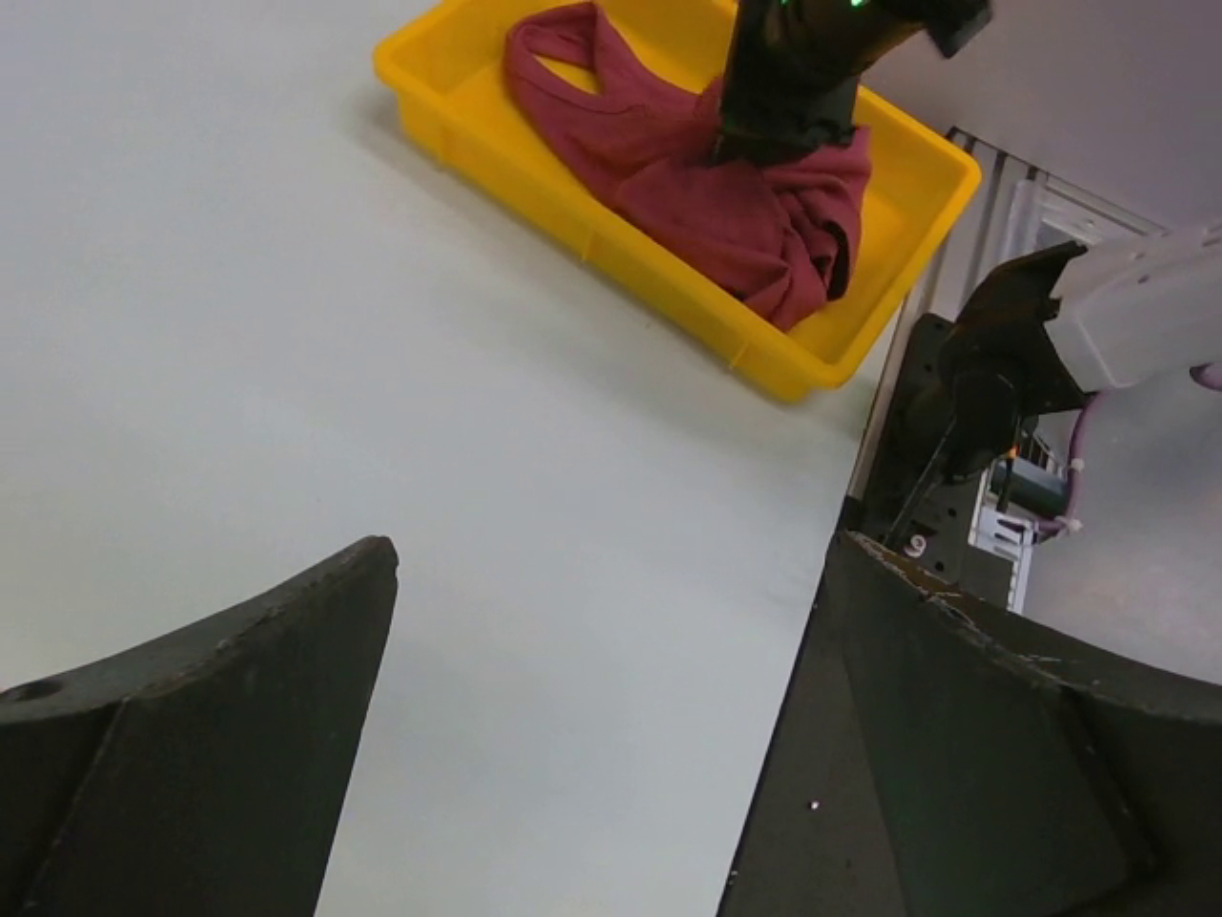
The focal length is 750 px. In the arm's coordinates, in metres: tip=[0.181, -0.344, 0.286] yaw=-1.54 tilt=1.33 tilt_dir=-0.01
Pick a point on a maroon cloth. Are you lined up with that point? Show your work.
Maroon cloth: pixel (770, 234)
Where the gripper would land if lowered vertically: (522, 721)
Error right in the picture ≈ 0.141 m
Error up in the picture ≈ 0.293 m
Picture right, in the arm's axes = (cos(yaw), sin(yaw)) = (cos(-1.54), sin(-1.54)) = (0.031, -1.000)
Picture up, in the arm's axes = (-sin(yaw), cos(yaw)) = (1.000, 0.031)
Move = error right · picture right + error up · picture up = 0.141 · (0.031, -1.000) + 0.293 · (1.000, 0.031) = (0.297, -0.132) m
New position = tip + move = (0.181, -0.344) + (0.297, -0.132) = (0.478, -0.476) m
Distance to move = √(0.297² + (-0.132)²) = 0.325 m
Lined up (within 0.02 m)? 0.325 ≥ 0.02, so no
